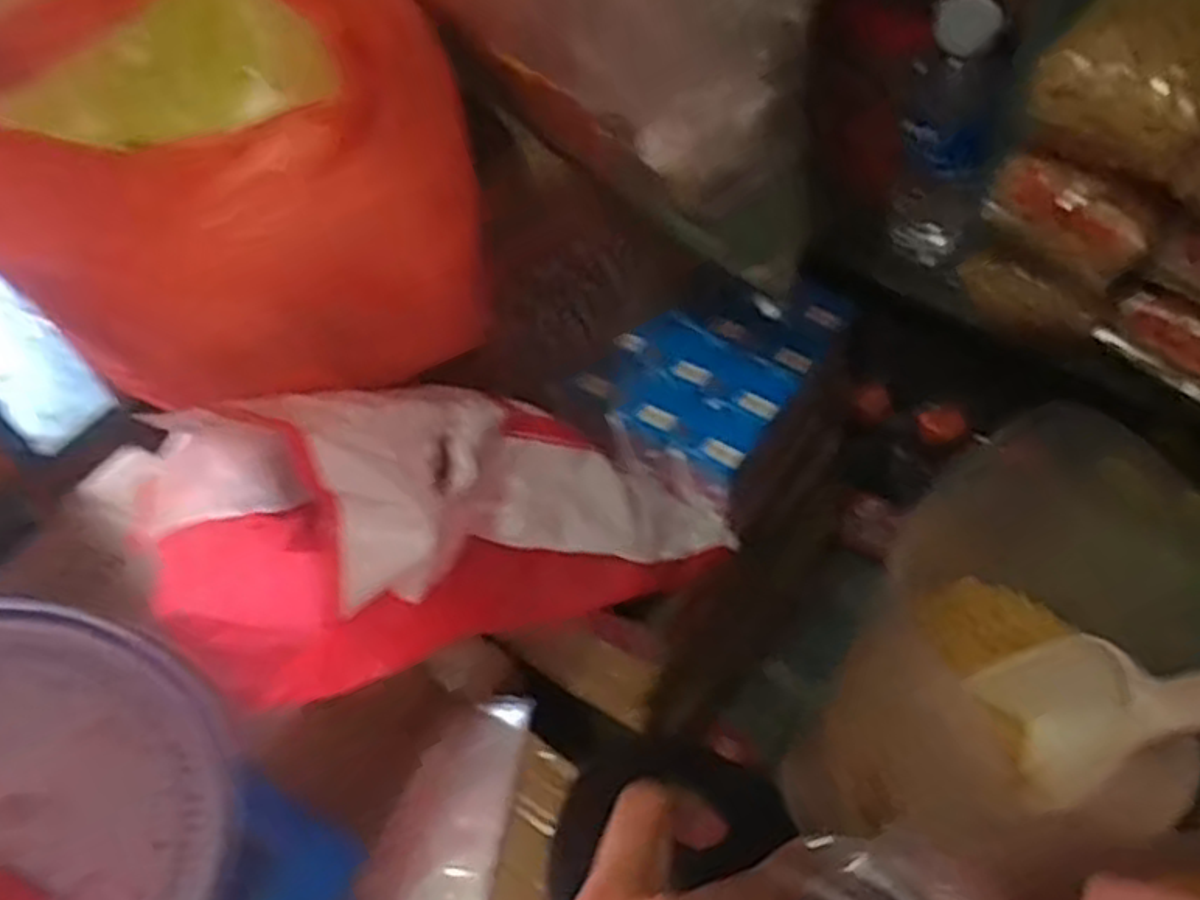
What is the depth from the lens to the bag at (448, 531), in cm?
51.1
